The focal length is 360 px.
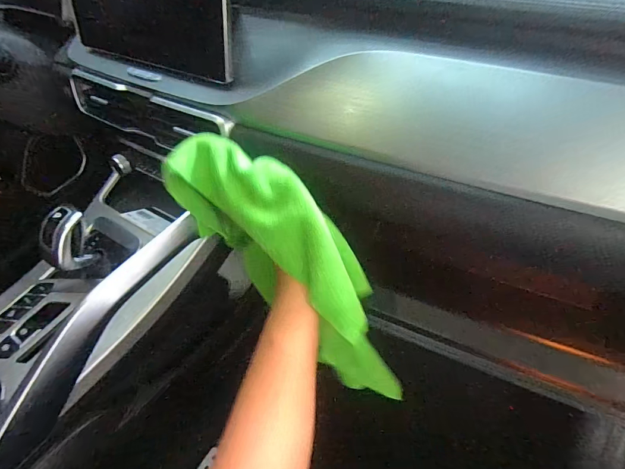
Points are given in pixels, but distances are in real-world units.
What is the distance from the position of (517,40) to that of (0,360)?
0.61 metres

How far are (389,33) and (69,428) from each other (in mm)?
576

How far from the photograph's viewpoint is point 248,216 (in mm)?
338

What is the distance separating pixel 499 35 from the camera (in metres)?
0.30

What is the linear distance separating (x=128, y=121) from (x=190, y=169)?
0.22 meters

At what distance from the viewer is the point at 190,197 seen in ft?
1.22

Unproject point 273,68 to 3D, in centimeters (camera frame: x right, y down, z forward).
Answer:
(-4.3, -17.9, 38.4)

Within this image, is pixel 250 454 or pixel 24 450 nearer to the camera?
pixel 250 454

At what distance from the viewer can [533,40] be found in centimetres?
28.9

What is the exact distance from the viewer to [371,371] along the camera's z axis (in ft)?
1.40

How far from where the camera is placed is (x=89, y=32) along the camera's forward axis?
1.548ft

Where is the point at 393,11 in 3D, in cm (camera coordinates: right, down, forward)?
(7.4, -20.5, 32.8)

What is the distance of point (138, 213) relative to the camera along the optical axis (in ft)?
1.72

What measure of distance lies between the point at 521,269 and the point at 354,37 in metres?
0.28

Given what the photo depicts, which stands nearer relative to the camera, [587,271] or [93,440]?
[587,271]

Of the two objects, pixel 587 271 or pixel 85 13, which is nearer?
pixel 587 271

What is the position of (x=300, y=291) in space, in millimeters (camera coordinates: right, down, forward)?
(-12, 56, 347)

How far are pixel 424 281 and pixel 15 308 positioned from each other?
51.7 centimetres

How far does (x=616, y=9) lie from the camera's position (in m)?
0.25

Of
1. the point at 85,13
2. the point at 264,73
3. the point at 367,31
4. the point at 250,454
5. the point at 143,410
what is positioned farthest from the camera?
the point at 143,410

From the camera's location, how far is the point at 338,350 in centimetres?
41.6

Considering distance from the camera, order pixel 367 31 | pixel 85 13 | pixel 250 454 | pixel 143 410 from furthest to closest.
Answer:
1. pixel 143 410
2. pixel 85 13
3. pixel 367 31
4. pixel 250 454

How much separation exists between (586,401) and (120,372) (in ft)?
1.79
